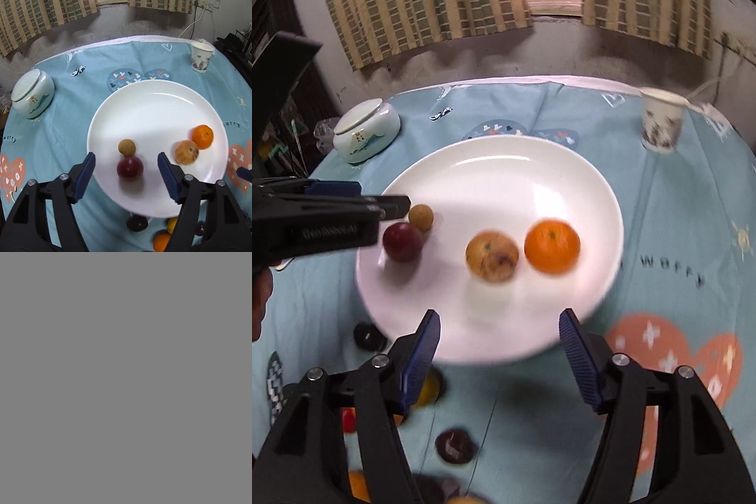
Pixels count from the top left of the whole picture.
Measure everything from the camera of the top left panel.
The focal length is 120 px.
1. Looking at this photo, what's the depth of the white plate near (x=156, y=108) in cm?
Around 23.3 cm.
2. The dark red plum near (x=129, y=169) or the small brown fruit near (x=127, y=147), which one's closer?
That's the dark red plum.
3. As seen in the photo, which lies farther from the camera: the paper cup near (x=200, y=57) or the orange near (x=202, y=136)?
It's the paper cup.
4. How far is the speckled tan fruit near (x=186, y=152) from where the picture was taken in cm?
Roughly 15.7 cm from the viewpoint.
5. what depth is the spot at pixel (x=154, y=112) at
Give it in cm.
Somewhere near 23.0 cm.
6. How far is the spot at pixel (x=100, y=36) from me, looking through this camera in cm?
Somewhere near 69.9 cm.
